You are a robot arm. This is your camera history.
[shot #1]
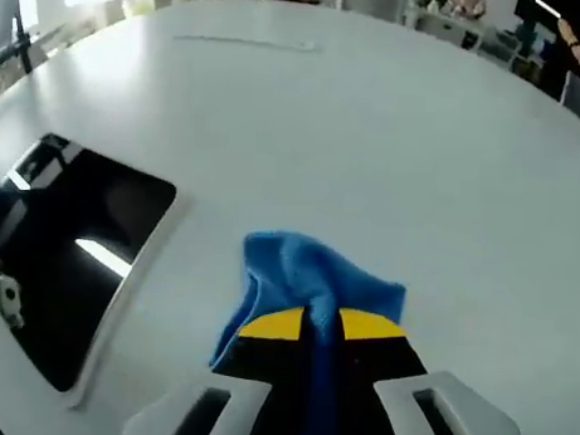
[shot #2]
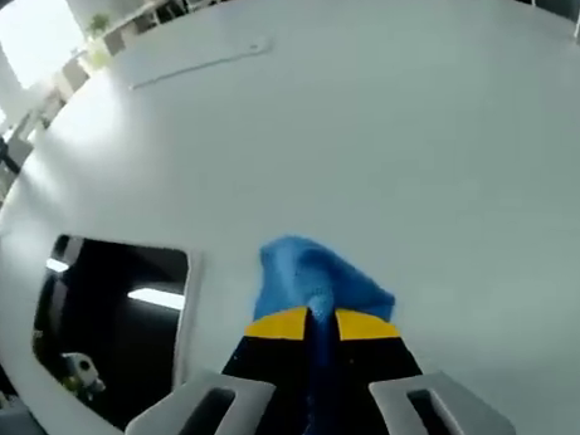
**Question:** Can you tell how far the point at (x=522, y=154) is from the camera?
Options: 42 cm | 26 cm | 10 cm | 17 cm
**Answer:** 17 cm

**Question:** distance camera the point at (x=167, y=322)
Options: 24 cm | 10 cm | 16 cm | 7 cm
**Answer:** 16 cm

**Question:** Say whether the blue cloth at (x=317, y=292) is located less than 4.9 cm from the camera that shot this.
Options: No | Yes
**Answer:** No

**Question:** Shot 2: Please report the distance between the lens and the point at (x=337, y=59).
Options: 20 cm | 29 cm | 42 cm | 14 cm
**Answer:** 29 cm

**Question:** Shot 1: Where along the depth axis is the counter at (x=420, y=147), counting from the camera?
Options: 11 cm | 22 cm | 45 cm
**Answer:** 22 cm

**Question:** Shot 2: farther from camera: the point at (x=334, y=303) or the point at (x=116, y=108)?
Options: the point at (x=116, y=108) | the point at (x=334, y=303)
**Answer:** the point at (x=116, y=108)

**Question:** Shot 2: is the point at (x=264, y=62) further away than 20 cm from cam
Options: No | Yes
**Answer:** Yes

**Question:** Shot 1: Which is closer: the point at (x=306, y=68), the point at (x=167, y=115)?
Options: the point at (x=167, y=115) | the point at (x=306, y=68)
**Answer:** the point at (x=167, y=115)

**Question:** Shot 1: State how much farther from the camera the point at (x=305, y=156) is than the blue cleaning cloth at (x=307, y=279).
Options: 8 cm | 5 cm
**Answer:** 8 cm

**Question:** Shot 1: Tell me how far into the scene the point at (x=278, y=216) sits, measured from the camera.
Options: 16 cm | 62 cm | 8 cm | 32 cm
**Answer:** 16 cm

